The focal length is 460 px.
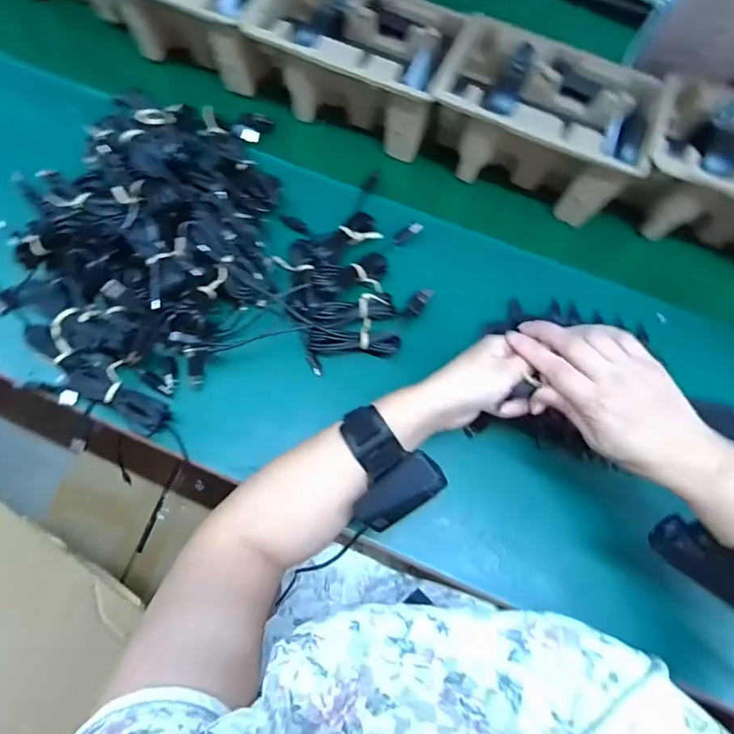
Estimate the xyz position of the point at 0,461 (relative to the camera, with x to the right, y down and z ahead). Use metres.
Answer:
(-0.934, 0.233, 1.165)

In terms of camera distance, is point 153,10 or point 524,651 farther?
point 153,10

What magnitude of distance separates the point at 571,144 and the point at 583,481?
32.8cm

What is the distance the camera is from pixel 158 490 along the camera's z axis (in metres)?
0.890

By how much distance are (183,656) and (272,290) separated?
1.028 feet

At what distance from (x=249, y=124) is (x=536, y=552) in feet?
1.810

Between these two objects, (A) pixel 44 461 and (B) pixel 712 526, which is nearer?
(B) pixel 712 526

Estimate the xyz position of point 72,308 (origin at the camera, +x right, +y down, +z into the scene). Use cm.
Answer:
(-26.1, -5.4, 39.8)

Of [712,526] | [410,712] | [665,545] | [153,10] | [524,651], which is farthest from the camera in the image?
[153,10]

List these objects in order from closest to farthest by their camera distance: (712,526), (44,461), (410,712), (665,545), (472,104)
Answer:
1. (410,712)
2. (712,526)
3. (665,545)
4. (472,104)
5. (44,461)

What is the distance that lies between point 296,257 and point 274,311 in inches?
2.74

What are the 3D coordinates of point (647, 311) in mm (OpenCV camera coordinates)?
(301, -63, 502)

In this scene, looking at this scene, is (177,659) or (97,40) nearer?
(177,659)

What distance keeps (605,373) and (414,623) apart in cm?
21.7

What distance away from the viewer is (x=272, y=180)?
483 millimetres

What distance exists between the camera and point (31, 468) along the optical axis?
1115mm

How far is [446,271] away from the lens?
50.3 cm

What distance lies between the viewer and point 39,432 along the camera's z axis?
1.096m

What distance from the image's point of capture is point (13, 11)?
64.3 centimetres

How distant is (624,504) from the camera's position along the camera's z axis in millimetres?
434

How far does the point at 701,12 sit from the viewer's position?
18.86 inches

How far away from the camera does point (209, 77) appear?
0.630 meters

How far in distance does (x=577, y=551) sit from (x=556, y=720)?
224mm
